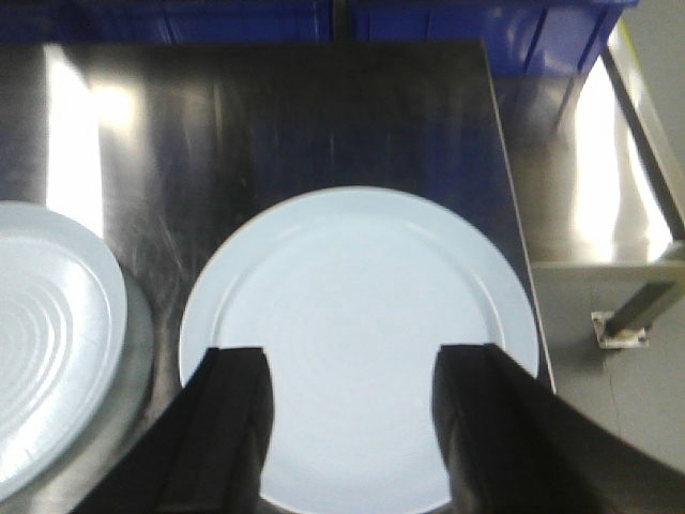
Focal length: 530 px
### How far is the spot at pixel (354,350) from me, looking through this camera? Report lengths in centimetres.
28.7 centimetres

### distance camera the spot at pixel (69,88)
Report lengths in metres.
0.413 metres

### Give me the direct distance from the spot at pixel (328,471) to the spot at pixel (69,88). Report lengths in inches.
13.6 inches

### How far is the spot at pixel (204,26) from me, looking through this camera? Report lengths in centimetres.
85.8 centimetres

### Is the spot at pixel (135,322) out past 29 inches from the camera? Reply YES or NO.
NO

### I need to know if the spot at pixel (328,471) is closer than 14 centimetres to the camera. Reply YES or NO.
NO

